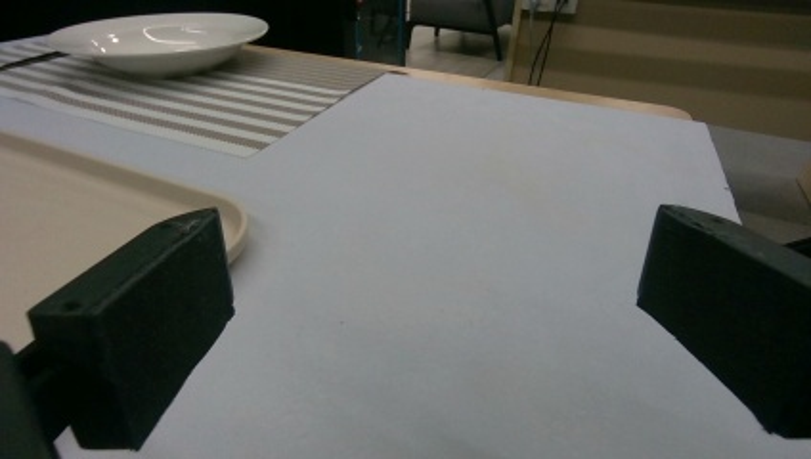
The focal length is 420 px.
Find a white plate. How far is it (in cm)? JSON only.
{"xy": [190, 52], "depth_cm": 38.4}
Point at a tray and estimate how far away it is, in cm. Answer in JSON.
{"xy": [79, 203], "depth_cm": 22.9}
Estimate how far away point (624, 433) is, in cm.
13.3
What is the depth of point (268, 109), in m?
0.357
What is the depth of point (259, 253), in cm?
20.7
